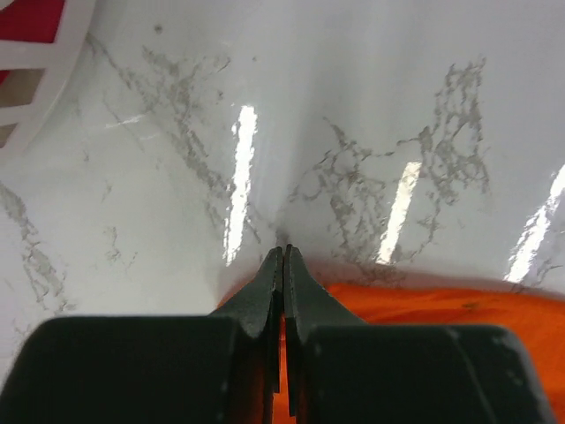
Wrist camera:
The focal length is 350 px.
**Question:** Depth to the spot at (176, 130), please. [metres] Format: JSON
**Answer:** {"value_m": 0.138}

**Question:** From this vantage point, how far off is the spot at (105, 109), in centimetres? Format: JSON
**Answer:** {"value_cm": 13.7}

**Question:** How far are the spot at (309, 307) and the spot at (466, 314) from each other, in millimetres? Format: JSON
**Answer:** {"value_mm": 101}

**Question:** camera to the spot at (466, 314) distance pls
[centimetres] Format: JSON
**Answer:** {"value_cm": 15.0}

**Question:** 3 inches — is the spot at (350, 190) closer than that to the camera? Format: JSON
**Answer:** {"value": false}

